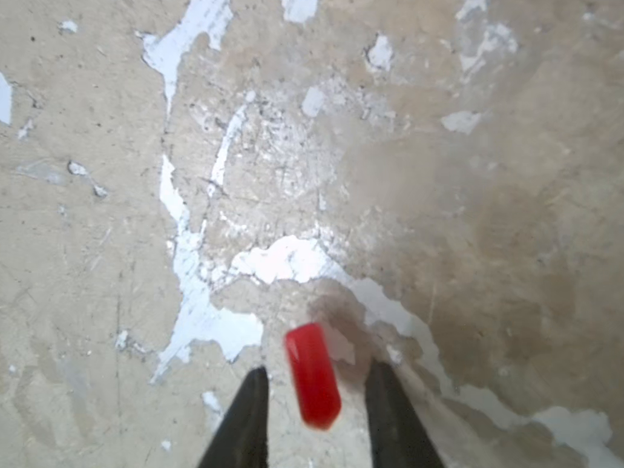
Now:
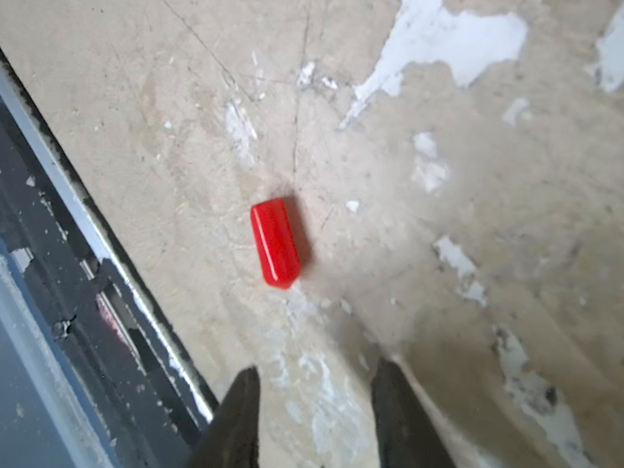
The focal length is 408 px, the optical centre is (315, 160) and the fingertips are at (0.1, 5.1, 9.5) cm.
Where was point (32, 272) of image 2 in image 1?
out of view
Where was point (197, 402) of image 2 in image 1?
out of view
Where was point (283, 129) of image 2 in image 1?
[108, 381]
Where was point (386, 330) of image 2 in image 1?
out of view
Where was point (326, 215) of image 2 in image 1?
[147, 452]
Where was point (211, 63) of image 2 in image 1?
[46, 322]
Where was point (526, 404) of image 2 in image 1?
out of view
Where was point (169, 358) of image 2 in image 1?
out of view
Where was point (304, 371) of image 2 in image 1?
out of view
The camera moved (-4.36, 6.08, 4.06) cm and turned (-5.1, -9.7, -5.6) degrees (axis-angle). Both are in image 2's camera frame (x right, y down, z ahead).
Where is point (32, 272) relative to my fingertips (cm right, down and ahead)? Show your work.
Same point in image 1: out of view, so can't triangulate
Depth ≈ 18.6 cm
Right of the camera ≈ -12.9 cm
Down from the camera ≈ 4.8 cm
From the fingertips = (right, down, depth) − fingertips = (-12.9, 4.8, 18.6) − (0.1, 5.1, 9.5) = (-13.0, -0.3, 9.1) cm
If I closed now, would that point be between the fingertips? no
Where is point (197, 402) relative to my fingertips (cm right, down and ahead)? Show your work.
Same point in image 1: out of view, so can't triangulate
Depth ≈ 14.6 cm
Right of the camera ≈ -4.2 cm
Down from the camera ≈ 8.1 cm
From the fingertips = (right, down, depth) − fingertips = (-4.2, 8.1, 14.6) − (0.1, 5.1, 9.5) = (-4.3, 3.0, 5.1) cm
If I closed now, would that point be between the fingertips? no
